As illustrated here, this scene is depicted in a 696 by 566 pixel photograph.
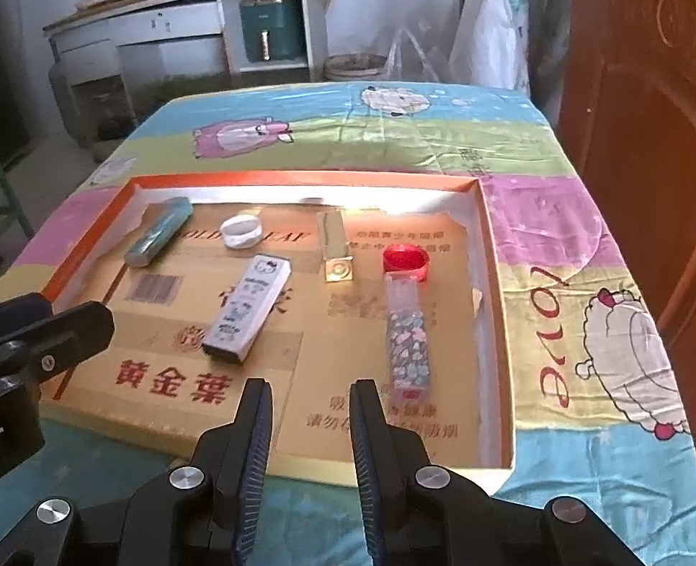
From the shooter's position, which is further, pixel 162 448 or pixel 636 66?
pixel 636 66

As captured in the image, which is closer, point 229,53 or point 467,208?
point 467,208

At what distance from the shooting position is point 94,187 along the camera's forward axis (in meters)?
0.42

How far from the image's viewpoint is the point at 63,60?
1.52 meters

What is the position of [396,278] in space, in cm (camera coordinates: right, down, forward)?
(2.9, -0.3, 26.5)

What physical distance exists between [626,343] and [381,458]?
0.788ft

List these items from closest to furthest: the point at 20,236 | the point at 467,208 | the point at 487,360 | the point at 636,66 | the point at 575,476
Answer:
the point at 575,476
the point at 487,360
the point at 467,208
the point at 636,66
the point at 20,236

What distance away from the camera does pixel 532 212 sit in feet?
1.15

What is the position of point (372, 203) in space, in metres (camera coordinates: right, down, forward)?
(0.019, -0.062, 0.346)

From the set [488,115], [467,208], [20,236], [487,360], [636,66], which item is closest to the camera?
[487,360]

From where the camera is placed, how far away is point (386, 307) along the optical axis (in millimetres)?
259

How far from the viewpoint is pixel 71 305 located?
0.935 feet

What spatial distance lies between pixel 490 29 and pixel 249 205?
1.18 m

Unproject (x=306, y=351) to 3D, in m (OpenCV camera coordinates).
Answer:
(-0.024, 0.039, 0.254)

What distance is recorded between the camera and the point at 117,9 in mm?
1338

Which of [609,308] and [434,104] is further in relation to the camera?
[434,104]

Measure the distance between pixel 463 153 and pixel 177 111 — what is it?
0.41m

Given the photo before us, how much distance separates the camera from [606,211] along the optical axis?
77.6 cm

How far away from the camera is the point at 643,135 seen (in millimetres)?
598

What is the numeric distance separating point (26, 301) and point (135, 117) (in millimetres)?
1942

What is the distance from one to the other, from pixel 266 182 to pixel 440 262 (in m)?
0.15

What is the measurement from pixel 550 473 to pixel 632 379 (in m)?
0.09

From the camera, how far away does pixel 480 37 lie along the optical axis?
3.909 feet
